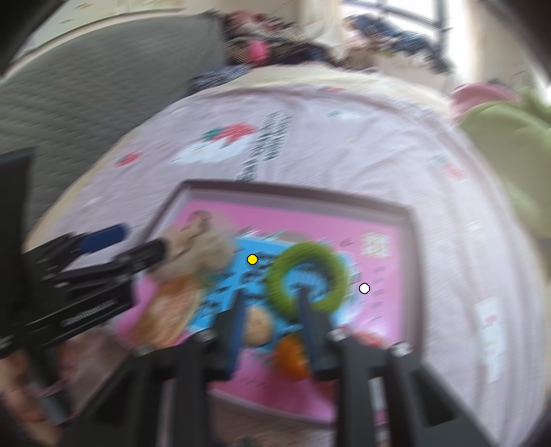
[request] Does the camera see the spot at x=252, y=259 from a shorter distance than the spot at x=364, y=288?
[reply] No.
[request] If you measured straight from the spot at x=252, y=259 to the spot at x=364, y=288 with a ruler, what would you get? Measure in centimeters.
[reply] 11.8
